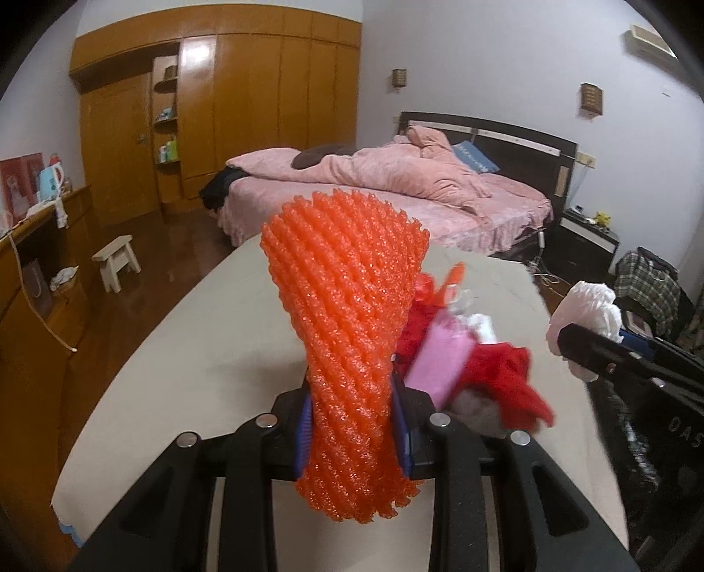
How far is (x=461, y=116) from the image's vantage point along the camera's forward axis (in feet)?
6.606

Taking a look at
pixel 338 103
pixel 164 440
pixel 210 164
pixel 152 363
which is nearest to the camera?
pixel 164 440

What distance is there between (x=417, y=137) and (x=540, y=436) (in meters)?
1.702

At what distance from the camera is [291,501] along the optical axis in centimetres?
15.2

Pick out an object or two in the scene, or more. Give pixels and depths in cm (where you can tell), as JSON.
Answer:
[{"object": "small stool", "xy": [117, 259]}, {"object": "pink bag", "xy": [439, 364], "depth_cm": 20.8}, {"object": "orange foam net sleeve", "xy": [347, 317]}, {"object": "low wooden counter", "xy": [29, 337]}]

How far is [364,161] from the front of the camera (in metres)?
1.125

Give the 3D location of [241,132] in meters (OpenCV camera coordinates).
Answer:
(-1.225, -1.856, 2.375)

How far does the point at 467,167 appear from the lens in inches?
52.66

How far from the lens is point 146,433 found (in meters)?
0.173

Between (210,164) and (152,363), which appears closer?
(152,363)

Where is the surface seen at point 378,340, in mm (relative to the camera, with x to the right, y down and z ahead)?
(10, 15, 101)

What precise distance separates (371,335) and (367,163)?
3.920ft

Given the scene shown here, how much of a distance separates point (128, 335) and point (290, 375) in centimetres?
124.8

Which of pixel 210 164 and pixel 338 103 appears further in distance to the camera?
pixel 338 103

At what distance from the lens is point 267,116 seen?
2447 millimetres

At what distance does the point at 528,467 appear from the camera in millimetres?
48

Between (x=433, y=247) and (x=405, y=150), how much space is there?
117.0 cm

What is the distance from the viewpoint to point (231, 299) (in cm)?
35.2
